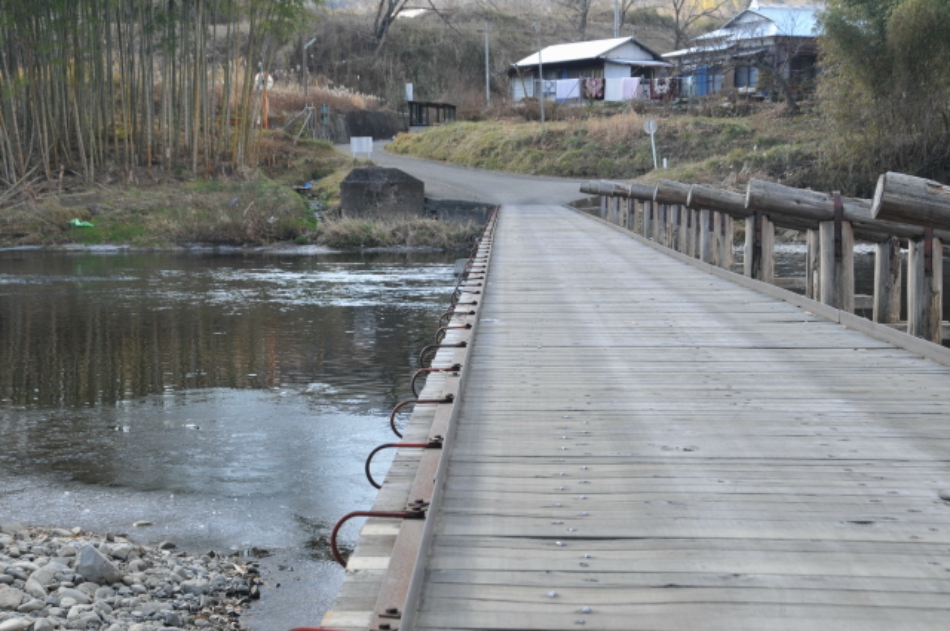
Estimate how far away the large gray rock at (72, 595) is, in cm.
476.2
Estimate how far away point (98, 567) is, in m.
4.996
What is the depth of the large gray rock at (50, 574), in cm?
495.7
